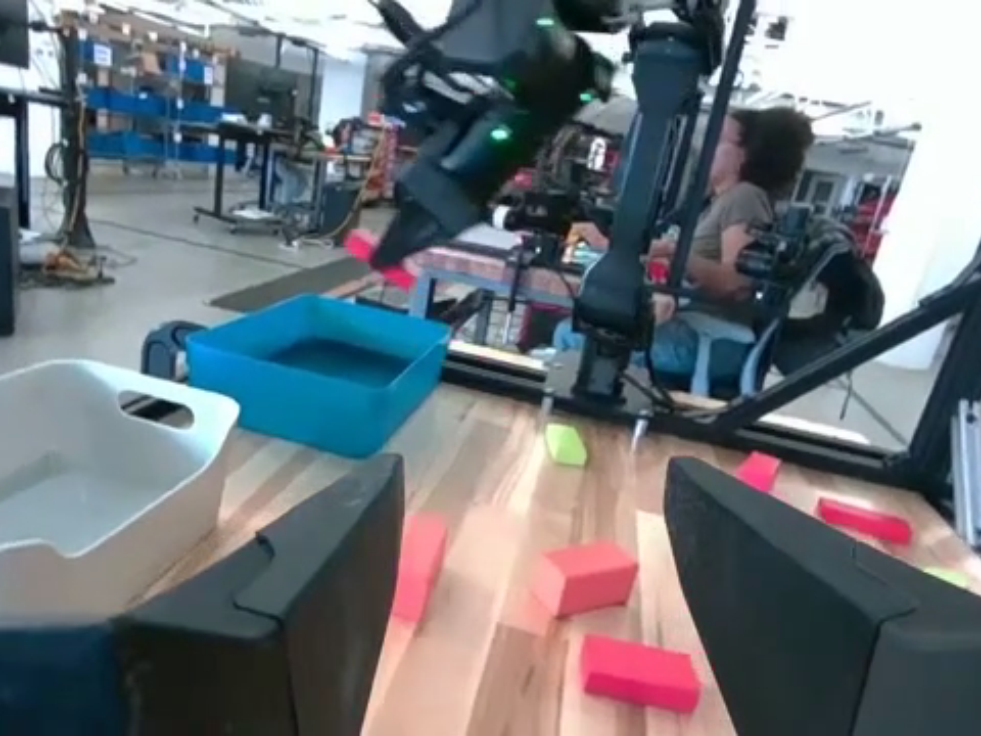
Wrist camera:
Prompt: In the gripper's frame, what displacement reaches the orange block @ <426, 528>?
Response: left by 5.0 cm; down by 18.0 cm; forward by 26.5 cm

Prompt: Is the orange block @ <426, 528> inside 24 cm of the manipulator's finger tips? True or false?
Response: false

